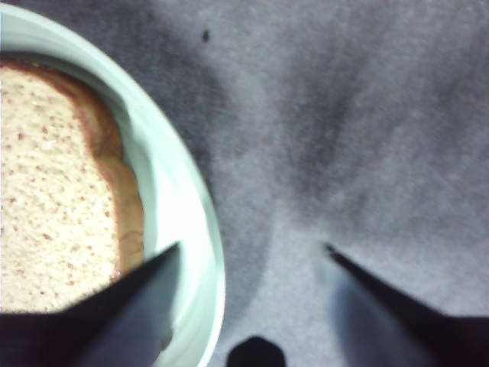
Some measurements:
[request] How far is the plate seen at x=191, y=222 from the end effector fingertips?
[reply] Around 4.0 centimetres.
[request] Robot, how far forward along the gripper's pointing direction is the bread seen at x=53, y=199 from your fingertips?
[reply] Around 3.3 centimetres.
[request] Determine if the bread seen at x=53, y=199 is positioned left of the end effector. (yes/no)
[reply] Yes.
